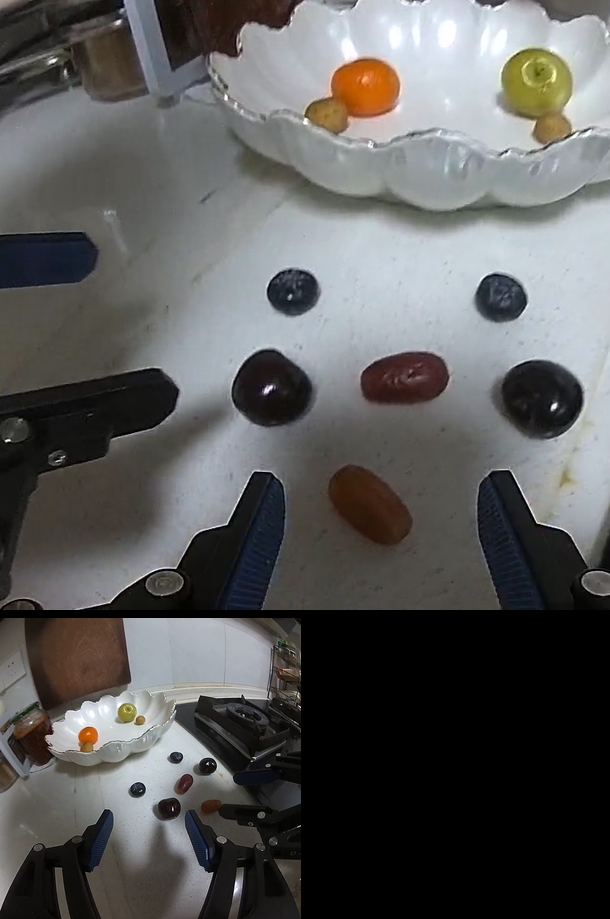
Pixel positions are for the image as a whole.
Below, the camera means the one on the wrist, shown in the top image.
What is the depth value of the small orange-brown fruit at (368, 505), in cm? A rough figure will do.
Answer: I'd say 15 cm.
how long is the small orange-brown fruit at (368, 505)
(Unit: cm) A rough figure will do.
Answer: I'd say 3 cm.
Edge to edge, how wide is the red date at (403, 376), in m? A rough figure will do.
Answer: It measures about 0.02 m.
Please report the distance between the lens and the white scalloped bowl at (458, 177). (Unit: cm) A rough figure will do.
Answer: Maybe 20 cm.
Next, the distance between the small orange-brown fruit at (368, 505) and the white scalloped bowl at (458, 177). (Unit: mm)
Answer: My estimate is 131 mm.
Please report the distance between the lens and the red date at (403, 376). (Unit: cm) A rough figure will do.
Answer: It's roughly 18 cm from the lens.
